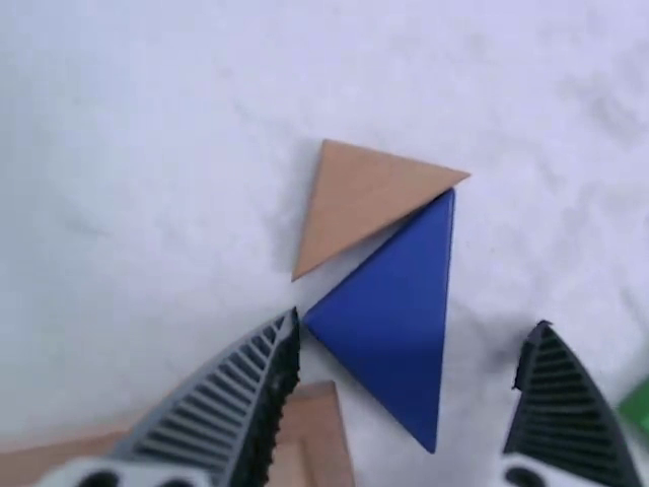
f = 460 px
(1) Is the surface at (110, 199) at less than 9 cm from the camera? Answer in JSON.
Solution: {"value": false}
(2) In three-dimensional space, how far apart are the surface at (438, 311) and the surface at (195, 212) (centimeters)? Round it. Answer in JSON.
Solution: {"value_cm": 7}
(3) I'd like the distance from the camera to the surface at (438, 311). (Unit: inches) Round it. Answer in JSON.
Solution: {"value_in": 4}
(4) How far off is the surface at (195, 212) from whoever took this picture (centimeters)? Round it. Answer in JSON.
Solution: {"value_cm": 13}
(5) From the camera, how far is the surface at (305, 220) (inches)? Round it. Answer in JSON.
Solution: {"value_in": 5}
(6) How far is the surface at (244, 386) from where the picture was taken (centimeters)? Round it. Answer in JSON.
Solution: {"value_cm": 10}
